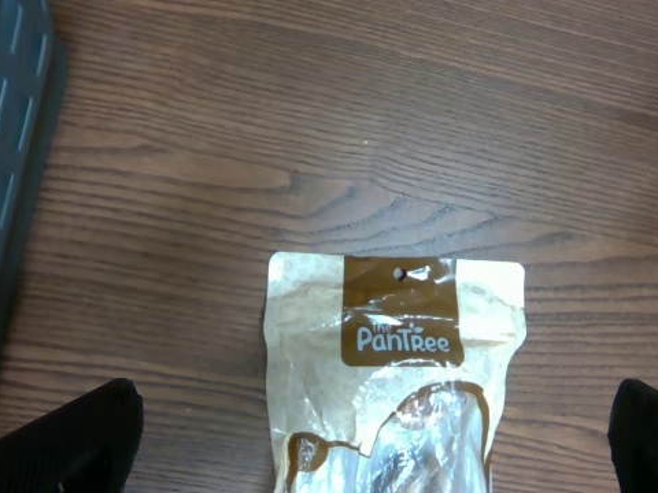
Q1. Can you confirm the tan Pantree snack pouch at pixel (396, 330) lies to the right of the end effector? Yes or no?
A1. Yes

